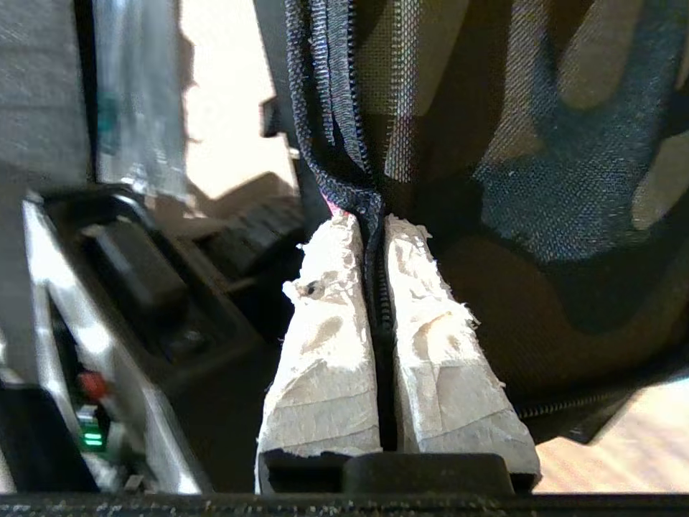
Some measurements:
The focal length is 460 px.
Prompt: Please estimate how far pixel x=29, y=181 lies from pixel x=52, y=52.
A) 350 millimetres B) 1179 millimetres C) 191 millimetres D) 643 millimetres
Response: C) 191 millimetres

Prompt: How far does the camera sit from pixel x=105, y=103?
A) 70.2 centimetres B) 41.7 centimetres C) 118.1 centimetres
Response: A) 70.2 centimetres

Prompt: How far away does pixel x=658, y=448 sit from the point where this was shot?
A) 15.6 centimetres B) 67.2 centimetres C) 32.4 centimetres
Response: C) 32.4 centimetres

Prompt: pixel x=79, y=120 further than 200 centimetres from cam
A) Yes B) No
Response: B) No

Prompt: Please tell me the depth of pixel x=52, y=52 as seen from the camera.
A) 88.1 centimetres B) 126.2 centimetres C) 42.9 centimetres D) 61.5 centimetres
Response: D) 61.5 centimetres

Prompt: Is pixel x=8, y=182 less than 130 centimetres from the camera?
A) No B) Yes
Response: B) Yes

